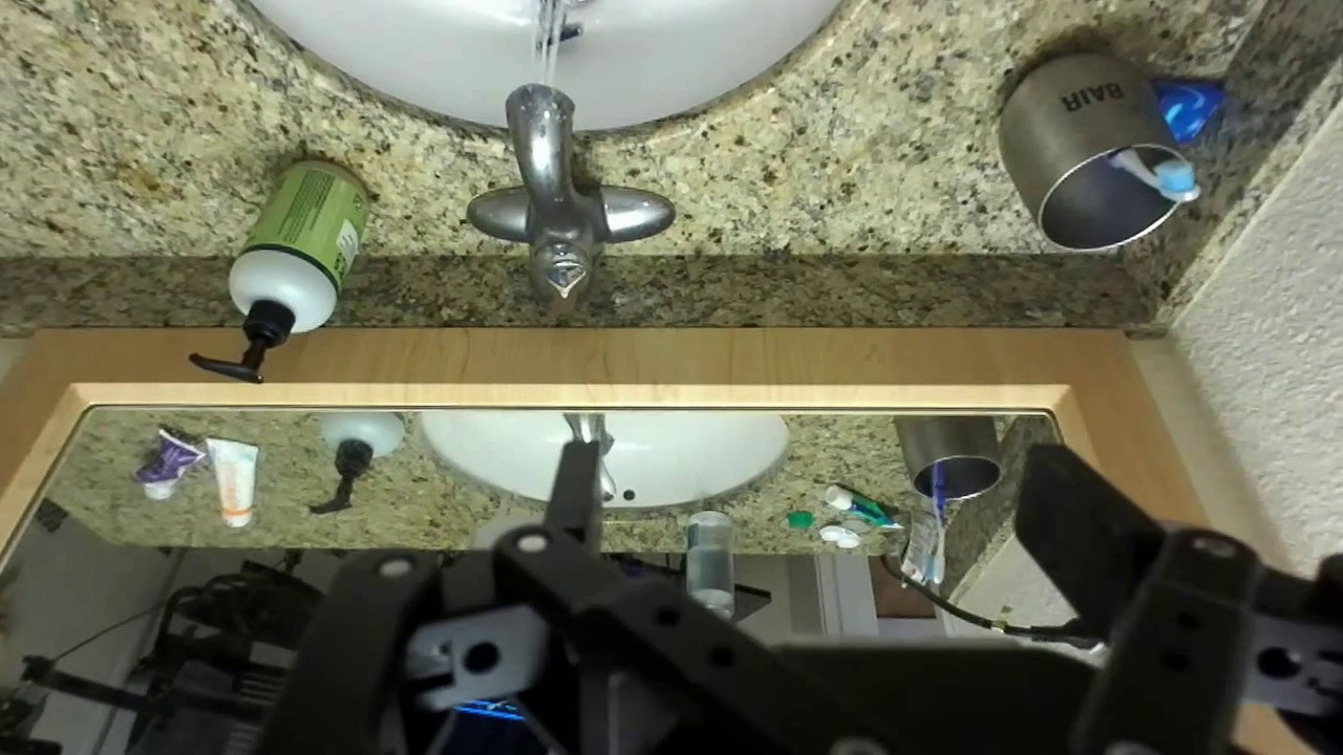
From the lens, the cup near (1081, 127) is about 43 cm away.
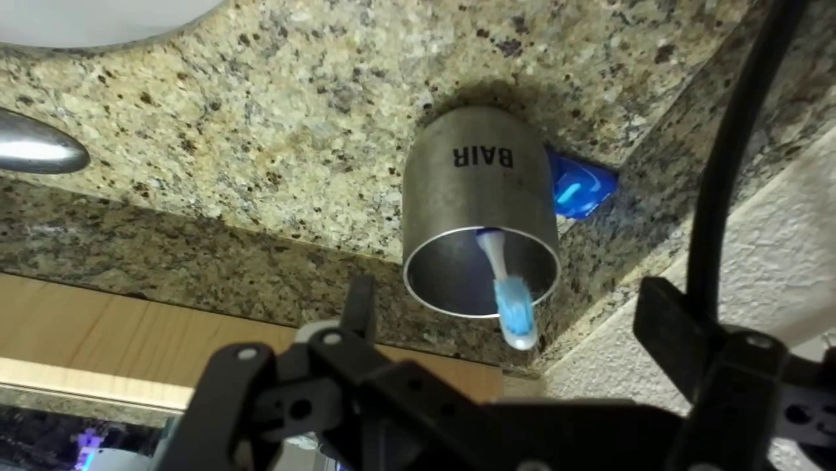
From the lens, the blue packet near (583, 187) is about 31 cm away.
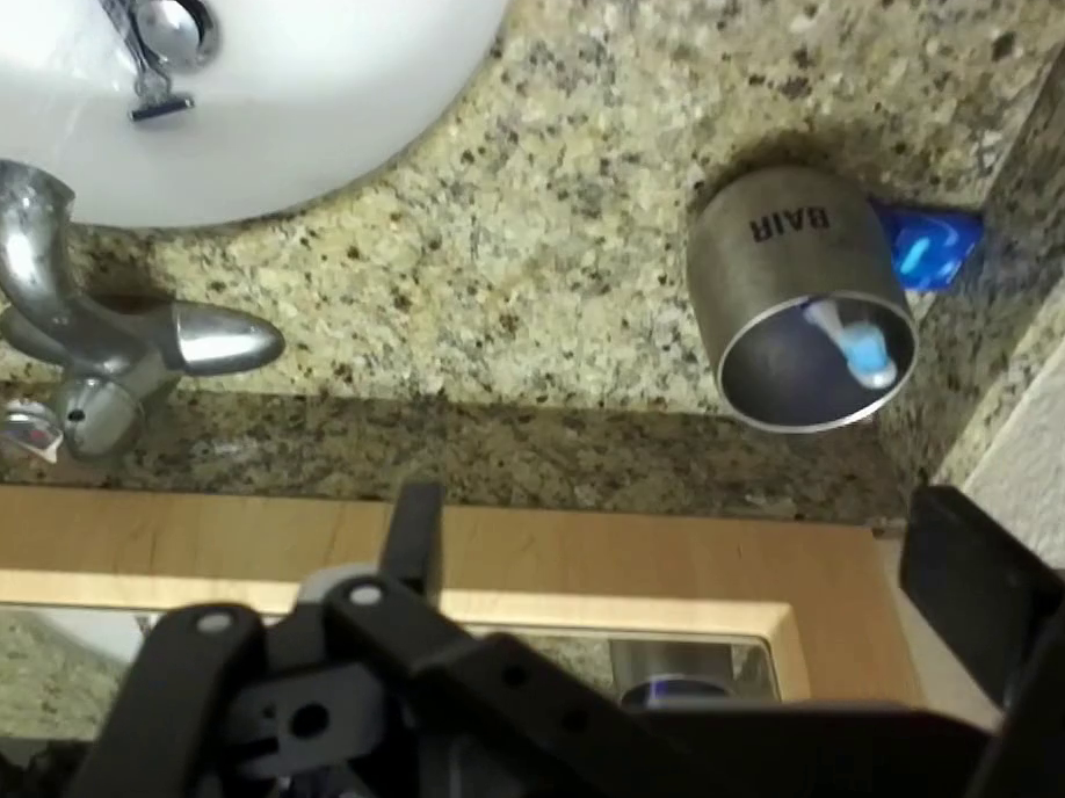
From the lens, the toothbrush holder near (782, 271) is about 33 cm away.
